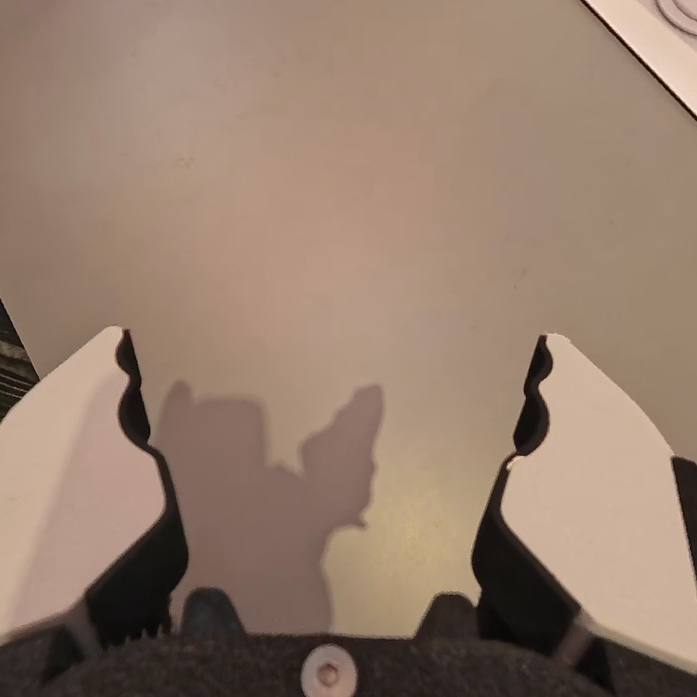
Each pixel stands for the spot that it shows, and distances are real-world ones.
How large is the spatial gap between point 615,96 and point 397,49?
0.180m

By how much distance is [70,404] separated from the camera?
89 millimetres

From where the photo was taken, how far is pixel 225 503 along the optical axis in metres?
0.290

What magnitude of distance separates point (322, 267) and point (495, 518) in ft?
0.925

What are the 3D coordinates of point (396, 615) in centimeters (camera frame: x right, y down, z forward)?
(2.7, 16.0, 27.7)

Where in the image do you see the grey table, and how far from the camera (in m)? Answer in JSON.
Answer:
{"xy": [319, 100], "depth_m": 0.376}

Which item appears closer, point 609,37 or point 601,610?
point 601,610

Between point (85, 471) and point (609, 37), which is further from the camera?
point (609, 37)

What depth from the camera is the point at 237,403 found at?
1.009ft

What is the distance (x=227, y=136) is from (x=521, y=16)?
271mm

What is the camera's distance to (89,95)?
14.56 inches

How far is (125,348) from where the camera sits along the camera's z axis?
0.370 ft

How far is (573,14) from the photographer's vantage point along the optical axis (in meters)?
0.408

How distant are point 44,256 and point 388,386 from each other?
0.869 feet

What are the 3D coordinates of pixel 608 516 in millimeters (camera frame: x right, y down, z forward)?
(40, 26, 73)

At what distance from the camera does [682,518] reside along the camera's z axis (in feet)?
0.240

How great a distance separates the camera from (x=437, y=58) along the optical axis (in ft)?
1.284
